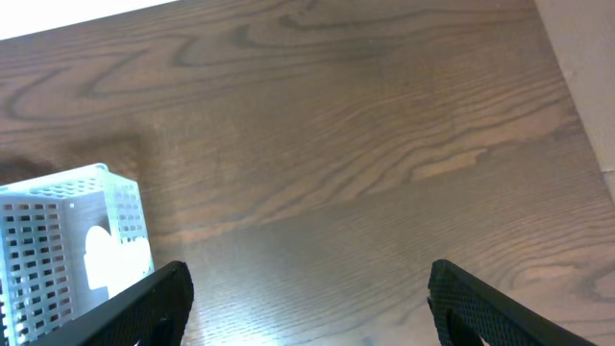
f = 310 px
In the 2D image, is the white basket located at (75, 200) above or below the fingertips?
above
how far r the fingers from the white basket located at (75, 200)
17.5 inches
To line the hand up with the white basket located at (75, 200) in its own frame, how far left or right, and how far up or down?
left: 12.2 inches, then down: 5.4 inches
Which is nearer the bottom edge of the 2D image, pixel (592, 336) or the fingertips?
pixel (592, 336)
